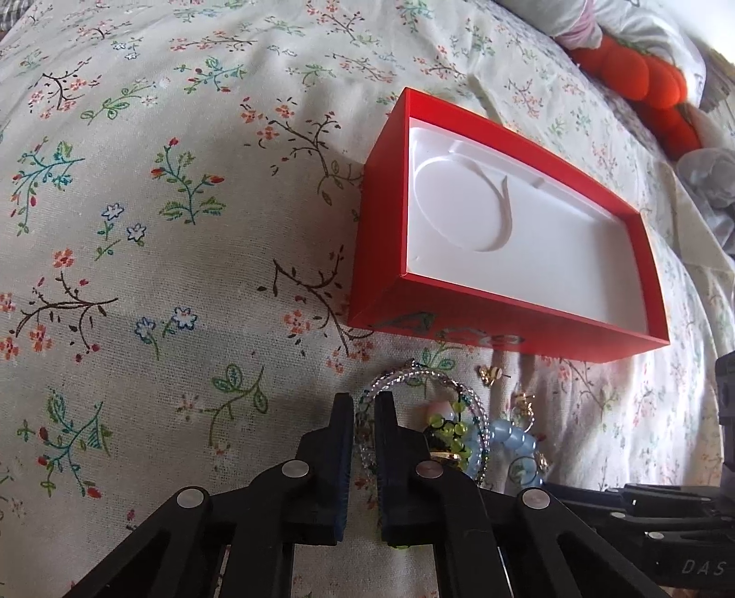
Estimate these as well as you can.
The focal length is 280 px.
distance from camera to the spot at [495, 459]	15 centimeters
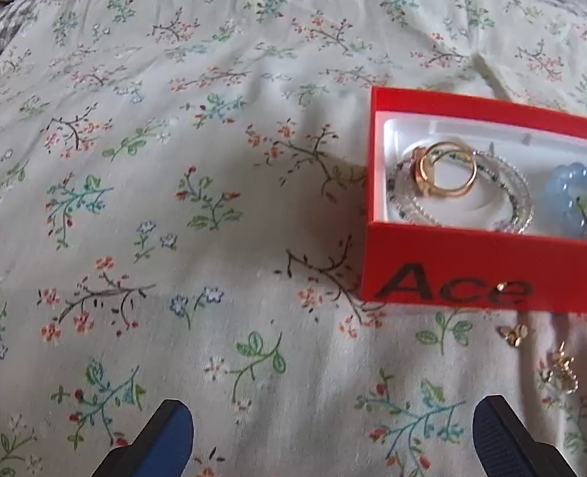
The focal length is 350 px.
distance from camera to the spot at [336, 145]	25 centimeters
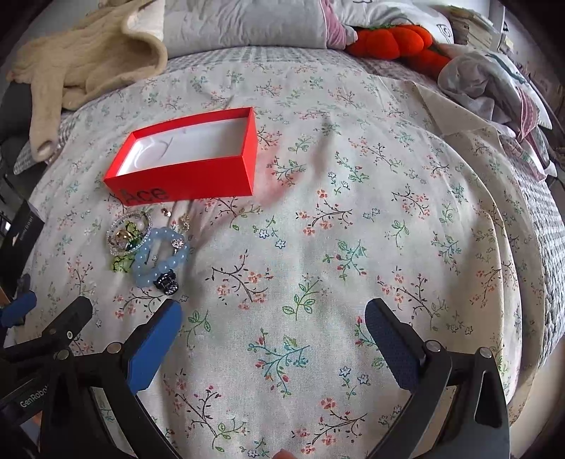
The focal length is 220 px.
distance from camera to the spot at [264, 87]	38 centimeters
